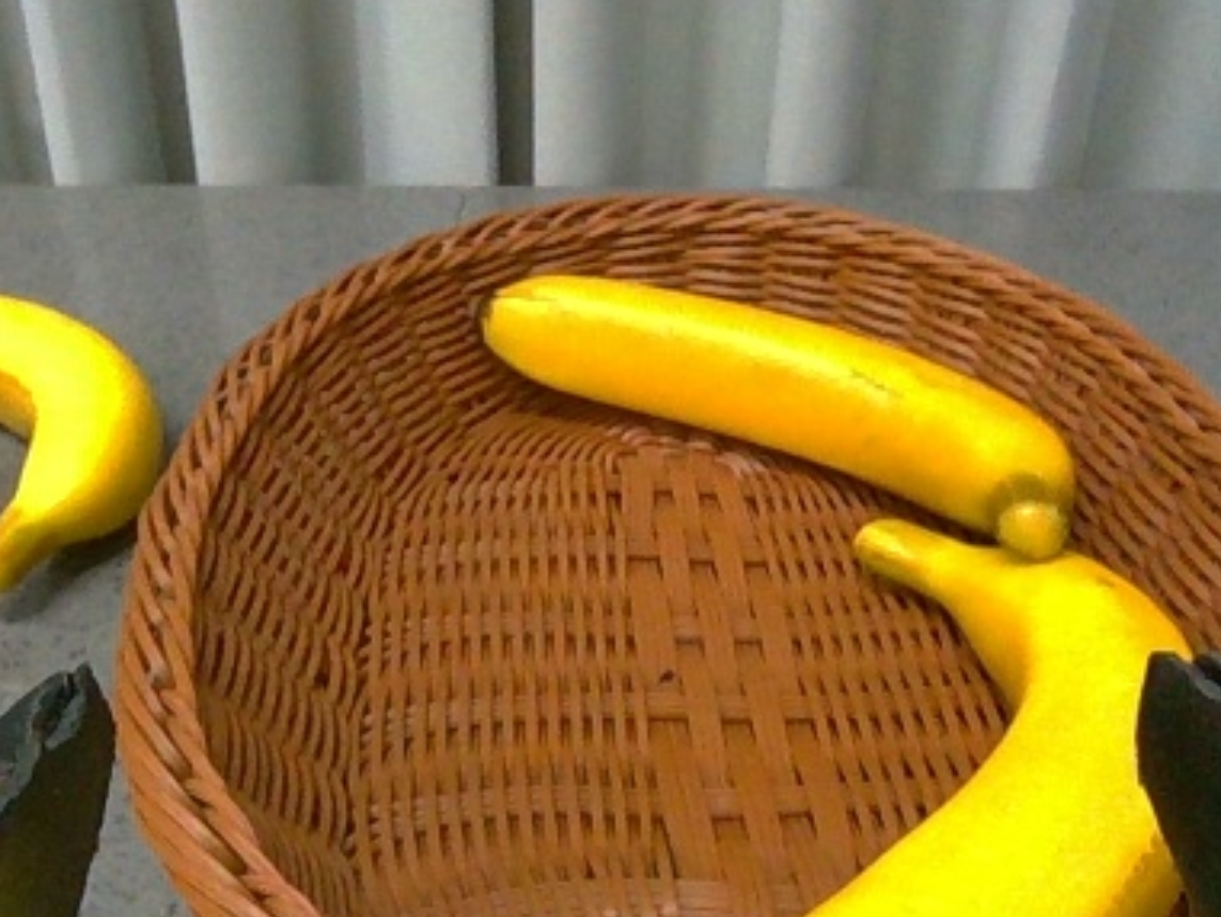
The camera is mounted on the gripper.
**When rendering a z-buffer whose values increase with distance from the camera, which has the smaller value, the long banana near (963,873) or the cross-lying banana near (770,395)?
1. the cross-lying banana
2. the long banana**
2.

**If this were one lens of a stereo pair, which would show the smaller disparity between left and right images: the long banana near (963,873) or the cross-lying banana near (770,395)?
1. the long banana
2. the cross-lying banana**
2.

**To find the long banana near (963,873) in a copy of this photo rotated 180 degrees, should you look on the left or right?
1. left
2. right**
1.

